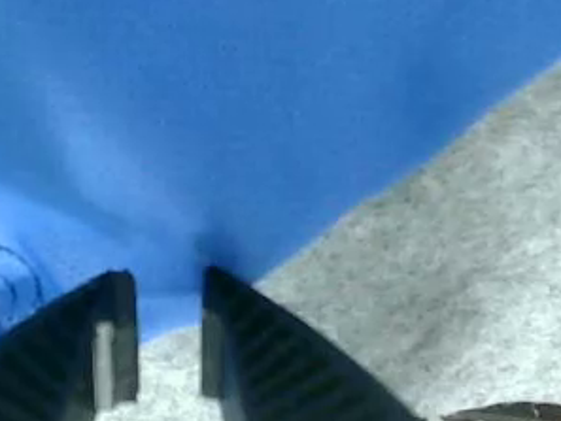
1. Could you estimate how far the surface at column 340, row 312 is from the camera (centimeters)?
Looks like 19.3 centimeters.
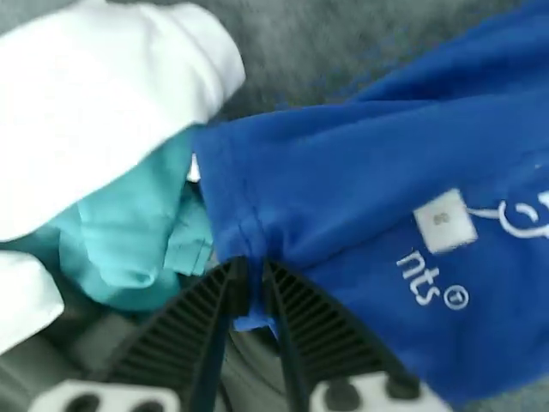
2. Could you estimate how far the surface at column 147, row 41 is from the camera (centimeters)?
Looks like 17.0 centimeters.
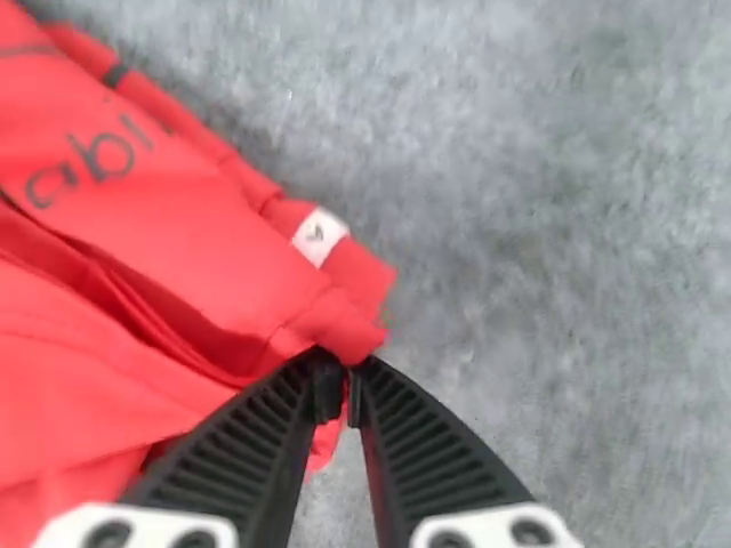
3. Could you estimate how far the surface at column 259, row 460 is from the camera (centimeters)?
Looks like 8.8 centimeters.
